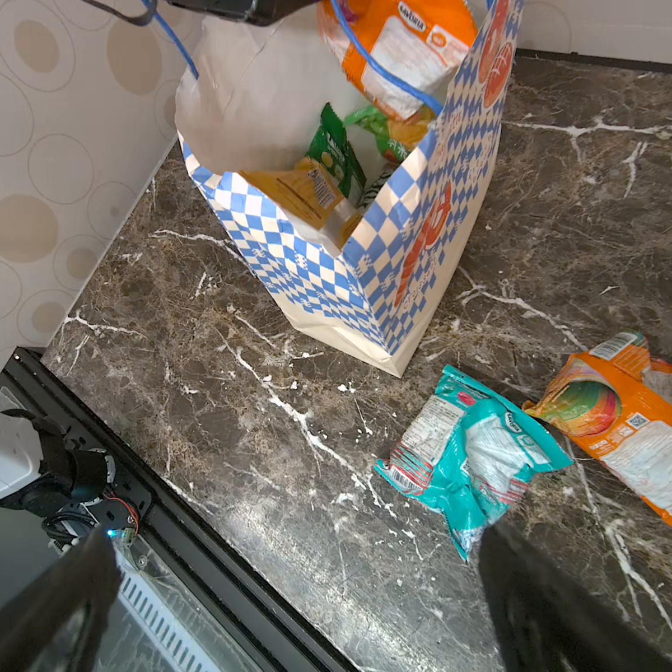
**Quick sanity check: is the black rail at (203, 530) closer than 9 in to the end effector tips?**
No

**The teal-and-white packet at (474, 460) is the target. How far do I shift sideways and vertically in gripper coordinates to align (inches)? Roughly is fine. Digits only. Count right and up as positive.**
6, -7

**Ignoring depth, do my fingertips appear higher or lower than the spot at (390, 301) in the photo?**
Lower

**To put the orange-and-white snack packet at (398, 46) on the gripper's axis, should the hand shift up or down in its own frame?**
up

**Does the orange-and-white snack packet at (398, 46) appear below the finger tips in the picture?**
No

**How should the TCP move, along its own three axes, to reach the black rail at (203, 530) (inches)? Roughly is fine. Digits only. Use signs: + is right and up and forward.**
-5, -13, 10

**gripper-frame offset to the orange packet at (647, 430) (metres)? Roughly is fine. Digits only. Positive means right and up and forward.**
0.28, -0.12, 0.18

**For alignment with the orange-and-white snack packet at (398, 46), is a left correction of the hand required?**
No

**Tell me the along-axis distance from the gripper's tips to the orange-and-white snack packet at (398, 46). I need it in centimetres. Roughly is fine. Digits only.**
26

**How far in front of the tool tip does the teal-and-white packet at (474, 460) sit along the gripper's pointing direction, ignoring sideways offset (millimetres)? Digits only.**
208

